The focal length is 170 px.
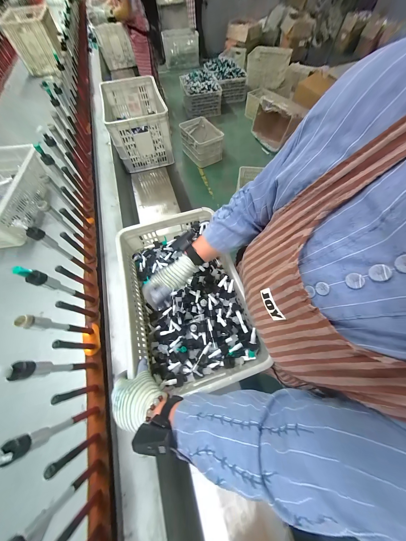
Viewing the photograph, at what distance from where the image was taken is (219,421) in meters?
0.253

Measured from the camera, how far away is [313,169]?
0.630ft

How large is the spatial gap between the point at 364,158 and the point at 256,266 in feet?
0.574

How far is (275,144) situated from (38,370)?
293.1 cm

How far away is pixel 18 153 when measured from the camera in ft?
2.496

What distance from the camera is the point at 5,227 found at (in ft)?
1.963

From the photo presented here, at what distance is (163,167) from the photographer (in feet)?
3.841

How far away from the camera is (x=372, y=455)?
147mm

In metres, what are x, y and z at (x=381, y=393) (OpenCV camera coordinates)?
(0.152, 0.104, 0.145)

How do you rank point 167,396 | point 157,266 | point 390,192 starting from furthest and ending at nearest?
point 157,266 → point 167,396 → point 390,192

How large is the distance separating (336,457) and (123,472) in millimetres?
514

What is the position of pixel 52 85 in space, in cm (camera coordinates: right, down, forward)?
(-63.2, -77.8, 71.9)

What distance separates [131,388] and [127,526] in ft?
1.024

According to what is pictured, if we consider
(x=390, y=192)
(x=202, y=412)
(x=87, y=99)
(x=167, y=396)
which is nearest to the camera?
(x=390, y=192)

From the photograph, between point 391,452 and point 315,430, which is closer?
point 391,452

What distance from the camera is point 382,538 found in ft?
0.451

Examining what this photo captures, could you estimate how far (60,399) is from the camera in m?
0.342

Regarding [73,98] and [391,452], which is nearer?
[391,452]

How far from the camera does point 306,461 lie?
0.178 m

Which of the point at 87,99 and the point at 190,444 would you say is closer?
the point at 190,444

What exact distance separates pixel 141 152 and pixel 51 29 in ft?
3.669

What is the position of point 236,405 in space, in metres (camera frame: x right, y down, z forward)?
(0.053, 0.216, 0.273)

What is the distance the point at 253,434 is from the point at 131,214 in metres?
1.044
